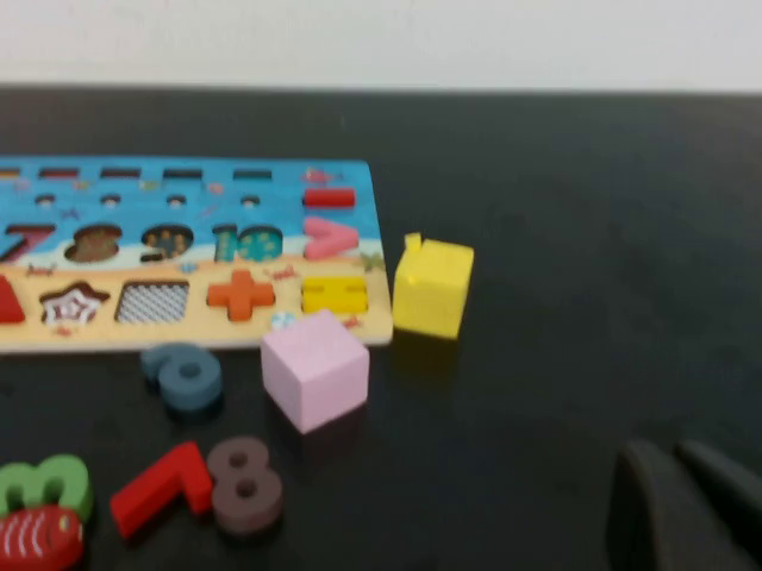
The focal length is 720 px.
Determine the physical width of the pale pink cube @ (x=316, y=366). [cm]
about 4.4 centimetres
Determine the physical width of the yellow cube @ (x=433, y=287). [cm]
about 3.3 centimetres
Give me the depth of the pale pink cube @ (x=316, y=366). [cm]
about 27.0 centimetres
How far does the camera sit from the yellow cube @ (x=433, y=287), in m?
about 0.321 metres
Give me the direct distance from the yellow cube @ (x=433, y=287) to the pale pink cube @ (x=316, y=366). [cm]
about 7.7 centimetres
